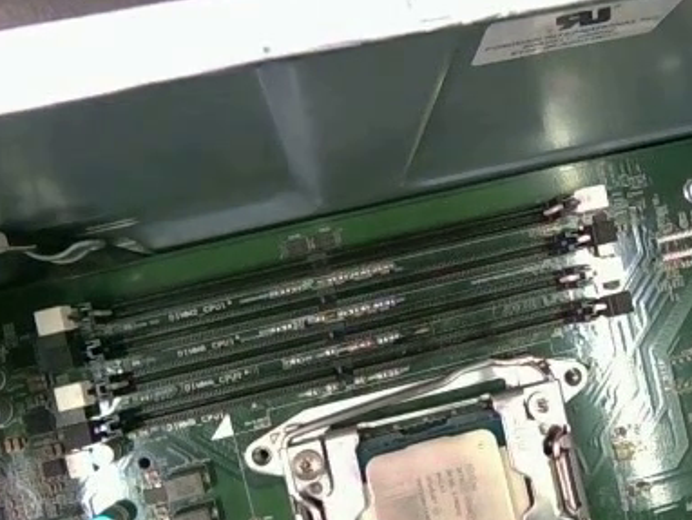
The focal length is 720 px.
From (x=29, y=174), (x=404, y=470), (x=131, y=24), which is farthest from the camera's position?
(x=404, y=470)

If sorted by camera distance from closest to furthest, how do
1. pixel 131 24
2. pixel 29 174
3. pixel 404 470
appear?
pixel 131 24, pixel 29 174, pixel 404 470

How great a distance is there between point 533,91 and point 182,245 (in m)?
0.116

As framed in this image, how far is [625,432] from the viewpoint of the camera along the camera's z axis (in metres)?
0.207

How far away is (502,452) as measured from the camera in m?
0.200

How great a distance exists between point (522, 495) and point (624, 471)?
0.112 ft

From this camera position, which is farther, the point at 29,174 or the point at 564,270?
the point at 564,270

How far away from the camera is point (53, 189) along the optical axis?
0.146m

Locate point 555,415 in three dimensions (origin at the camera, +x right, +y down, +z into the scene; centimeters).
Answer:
(6.1, 4.5, 20.2)

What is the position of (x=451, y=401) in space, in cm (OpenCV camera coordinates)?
(3.1, 4.1, 20.5)

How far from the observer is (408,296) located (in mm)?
209

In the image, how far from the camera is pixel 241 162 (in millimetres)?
151

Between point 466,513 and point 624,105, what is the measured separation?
11.7cm

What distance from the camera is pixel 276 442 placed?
0.205m

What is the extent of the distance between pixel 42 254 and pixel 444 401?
0.112m

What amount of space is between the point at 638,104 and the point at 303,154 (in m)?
0.077

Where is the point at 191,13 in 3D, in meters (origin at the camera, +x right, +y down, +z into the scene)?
(-0.013, -0.021, 0.064)

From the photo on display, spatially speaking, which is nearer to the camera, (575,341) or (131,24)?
(131,24)

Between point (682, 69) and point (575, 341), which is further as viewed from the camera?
point (575, 341)

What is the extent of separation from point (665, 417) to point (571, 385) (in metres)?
0.032

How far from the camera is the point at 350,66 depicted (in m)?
0.103

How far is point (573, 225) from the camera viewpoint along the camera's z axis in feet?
0.675

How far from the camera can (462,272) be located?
20.8cm
